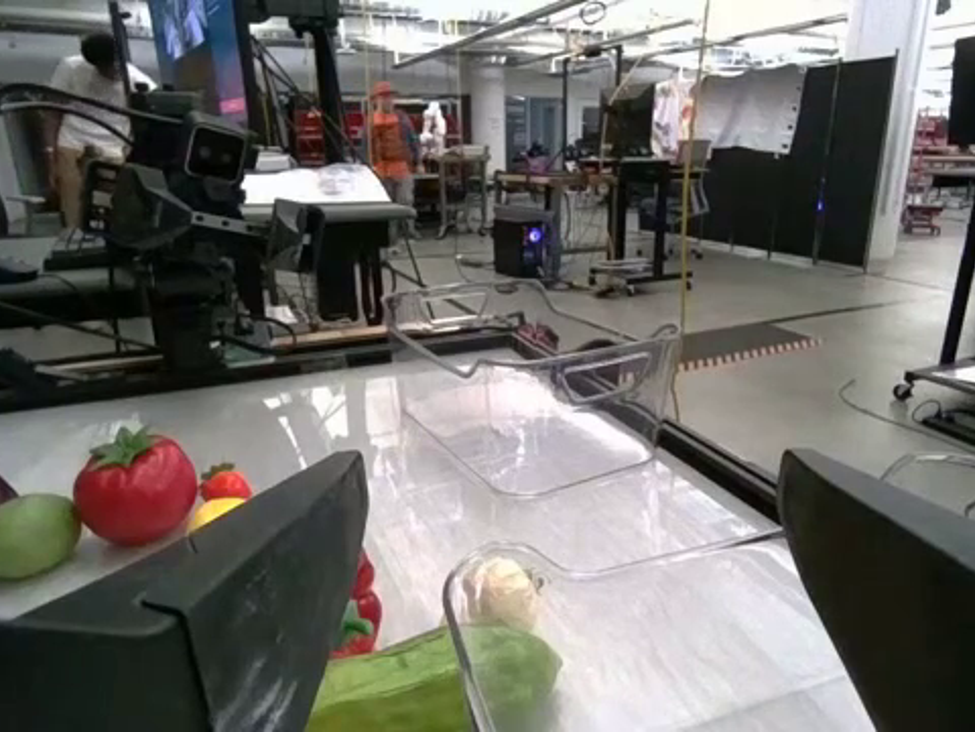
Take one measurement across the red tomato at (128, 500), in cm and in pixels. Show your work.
Physical span ~ 6.9 cm
Endpoints: (106, 539), (166, 438)
Span in the image = sqrt((166 - 106)**2 + (539 - 438)**2) = 117 px
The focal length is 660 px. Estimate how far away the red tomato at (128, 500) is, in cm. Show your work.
Depth = focal length * physical span / span in the image = 660 * 6.9 / 117 = 38.9 cm
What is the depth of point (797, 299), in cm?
441.4
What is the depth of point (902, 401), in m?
2.760
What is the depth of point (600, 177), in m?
4.628
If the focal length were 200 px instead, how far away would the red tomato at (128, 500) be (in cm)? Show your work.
Depth = focal length * physical span / span in the image = 200 * 6.9 / 117 = 11.8 cm
